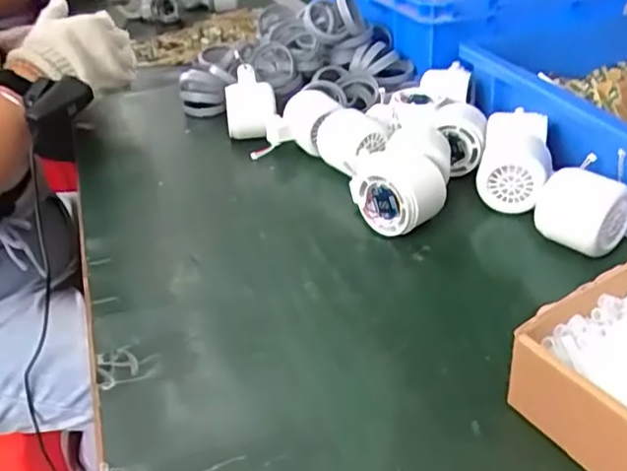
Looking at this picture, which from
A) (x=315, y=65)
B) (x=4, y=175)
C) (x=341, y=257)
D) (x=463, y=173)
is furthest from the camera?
(x=315, y=65)

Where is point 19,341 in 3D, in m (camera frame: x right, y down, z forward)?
(-0.310, 0.112, 0.667)

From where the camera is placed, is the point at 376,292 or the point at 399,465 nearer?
the point at 399,465

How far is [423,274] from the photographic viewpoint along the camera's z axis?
0.489m

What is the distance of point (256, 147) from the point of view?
2.284 feet

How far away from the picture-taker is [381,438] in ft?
1.159

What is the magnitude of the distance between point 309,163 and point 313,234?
0.139m

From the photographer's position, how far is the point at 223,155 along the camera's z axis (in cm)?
69.7

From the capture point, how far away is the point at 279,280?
0.490 metres

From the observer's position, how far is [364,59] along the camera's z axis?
2.563 ft

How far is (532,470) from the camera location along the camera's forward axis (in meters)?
0.334

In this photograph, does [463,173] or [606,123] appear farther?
[463,173]

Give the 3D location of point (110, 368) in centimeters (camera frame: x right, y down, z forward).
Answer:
(-12.9, 8.4, 40.2)

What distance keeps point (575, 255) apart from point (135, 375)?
342 mm

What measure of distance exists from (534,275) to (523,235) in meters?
0.049

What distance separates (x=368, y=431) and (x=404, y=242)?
0.199 m

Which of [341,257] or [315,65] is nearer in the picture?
[341,257]

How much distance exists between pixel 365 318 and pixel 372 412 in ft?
0.284

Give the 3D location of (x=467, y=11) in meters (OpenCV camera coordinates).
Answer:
(0.172, -0.251, 0.709)

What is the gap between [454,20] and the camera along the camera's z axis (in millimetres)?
712

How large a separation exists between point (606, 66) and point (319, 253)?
48.7 cm

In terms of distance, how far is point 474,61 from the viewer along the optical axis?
0.682 meters

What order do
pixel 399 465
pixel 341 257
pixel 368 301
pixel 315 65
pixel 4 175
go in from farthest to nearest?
pixel 315 65 > pixel 4 175 > pixel 341 257 > pixel 368 301 > pixel 399 465
